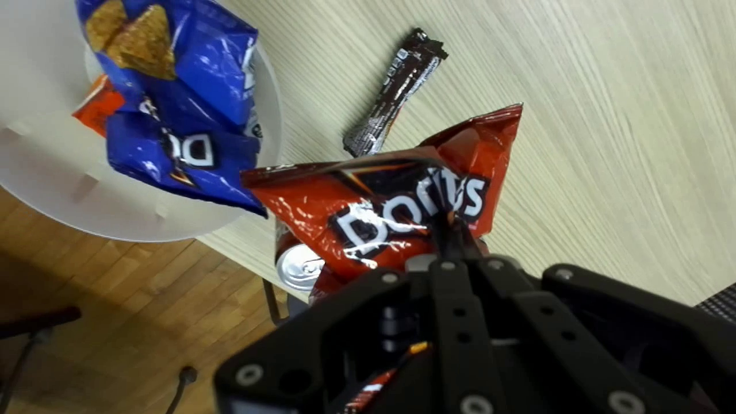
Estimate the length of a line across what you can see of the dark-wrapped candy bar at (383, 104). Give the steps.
Actual size: about 12.1 cm
Endpoints: (349, 152), (431, 39)
Apparent size = sqrt((431 - 349)^2 + (152 - 39)^2) = 140 px
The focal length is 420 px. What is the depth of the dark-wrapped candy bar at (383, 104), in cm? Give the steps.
Distance = focal length * actual size / apparent size = 420 * 12.1 / 140 = 36.3 cm
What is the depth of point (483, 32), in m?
0.364
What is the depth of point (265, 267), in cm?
46.4
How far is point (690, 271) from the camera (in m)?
0.600
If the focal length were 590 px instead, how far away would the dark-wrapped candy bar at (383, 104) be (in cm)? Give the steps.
Distance = focal length * actual size / apparent size = 590 * 12.1 / 140 = 51.0 cm
